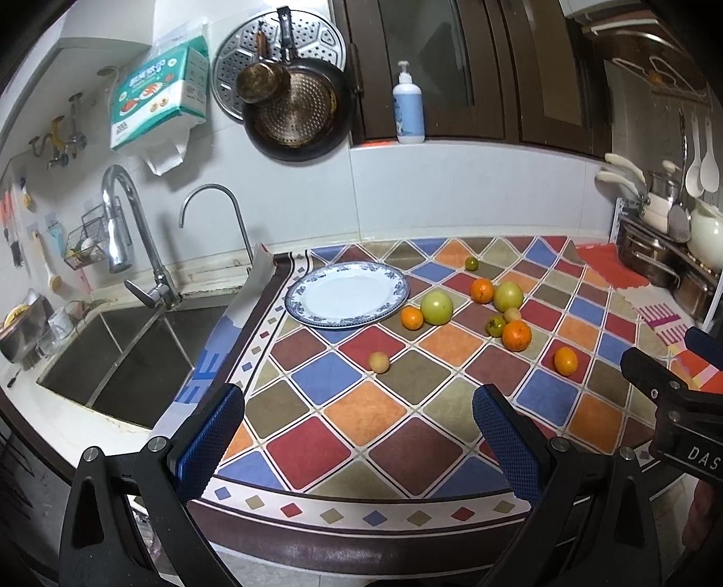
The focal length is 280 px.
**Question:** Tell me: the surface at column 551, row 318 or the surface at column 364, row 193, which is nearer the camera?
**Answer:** The surface at column 551, row 318

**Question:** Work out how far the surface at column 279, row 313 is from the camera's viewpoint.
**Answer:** 18.7 in

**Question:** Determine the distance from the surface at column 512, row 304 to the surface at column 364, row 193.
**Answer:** 14.3 in

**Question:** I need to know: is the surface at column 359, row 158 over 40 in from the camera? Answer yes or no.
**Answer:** No

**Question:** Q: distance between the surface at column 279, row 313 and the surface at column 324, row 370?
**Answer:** 6.8 in

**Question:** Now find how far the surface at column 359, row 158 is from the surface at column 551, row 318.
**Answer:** 18.2 in

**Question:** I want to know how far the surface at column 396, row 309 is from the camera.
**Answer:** 16.6 in

